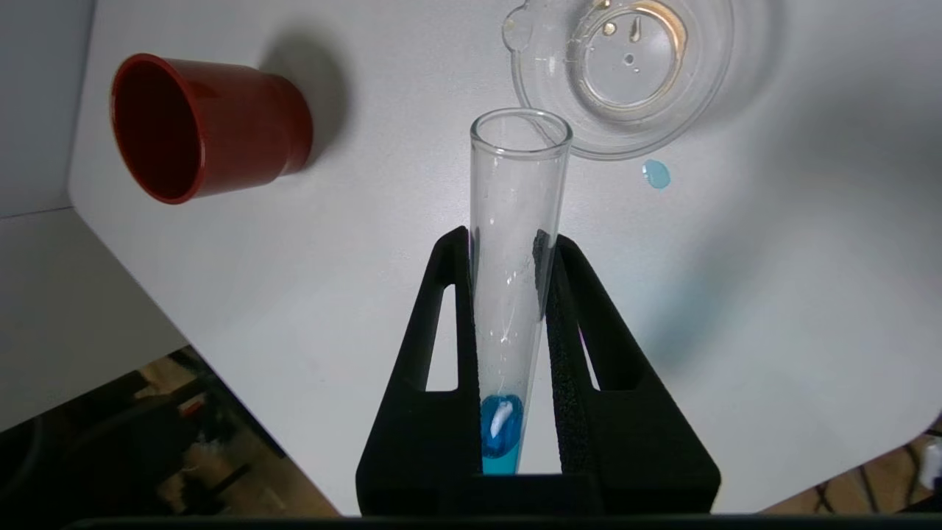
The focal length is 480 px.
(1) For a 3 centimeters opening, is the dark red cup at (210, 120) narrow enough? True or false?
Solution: False
